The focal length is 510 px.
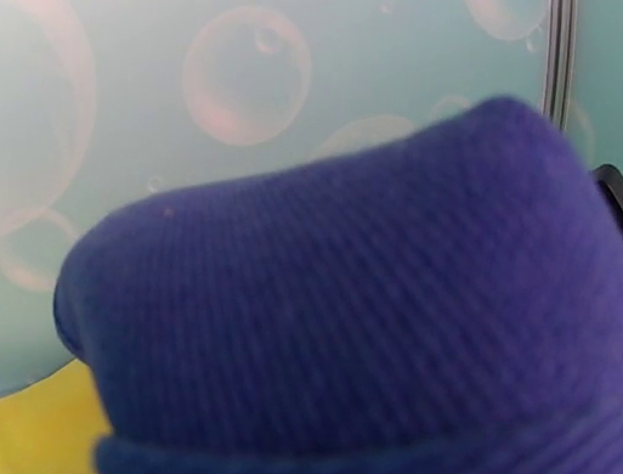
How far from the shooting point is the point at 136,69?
486 millimetres

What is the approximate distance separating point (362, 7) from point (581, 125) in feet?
1.552

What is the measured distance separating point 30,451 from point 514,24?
0.861 m

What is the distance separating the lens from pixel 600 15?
67.0cm

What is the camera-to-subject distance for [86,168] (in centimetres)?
50.6

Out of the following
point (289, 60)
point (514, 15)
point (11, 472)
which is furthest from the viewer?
point (514, 15)

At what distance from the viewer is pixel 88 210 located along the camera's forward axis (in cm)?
52.7

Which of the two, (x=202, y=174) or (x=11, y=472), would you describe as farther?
(x=202, y=174)

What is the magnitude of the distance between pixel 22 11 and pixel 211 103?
0.237 meters

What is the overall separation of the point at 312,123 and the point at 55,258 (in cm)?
34.8

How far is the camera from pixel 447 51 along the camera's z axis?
66.0cm

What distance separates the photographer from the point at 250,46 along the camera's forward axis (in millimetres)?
533

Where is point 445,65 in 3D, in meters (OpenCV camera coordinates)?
(0.186, -0.237, 0.666)

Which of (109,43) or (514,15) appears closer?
(109,43)

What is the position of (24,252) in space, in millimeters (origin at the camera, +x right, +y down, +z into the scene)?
(-323, 23, 508)

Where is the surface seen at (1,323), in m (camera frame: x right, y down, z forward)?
(-0.376, 0.113, 0.526)

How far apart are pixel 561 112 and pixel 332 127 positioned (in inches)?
17.94

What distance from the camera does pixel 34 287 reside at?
53.1cm

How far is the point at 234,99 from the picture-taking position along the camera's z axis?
0.553m

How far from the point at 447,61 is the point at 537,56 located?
209mm

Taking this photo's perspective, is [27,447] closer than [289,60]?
Yes

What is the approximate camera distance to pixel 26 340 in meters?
0.551

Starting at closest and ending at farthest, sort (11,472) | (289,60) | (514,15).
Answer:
1. (11,472)
2. (289,60)
3. (514,15)
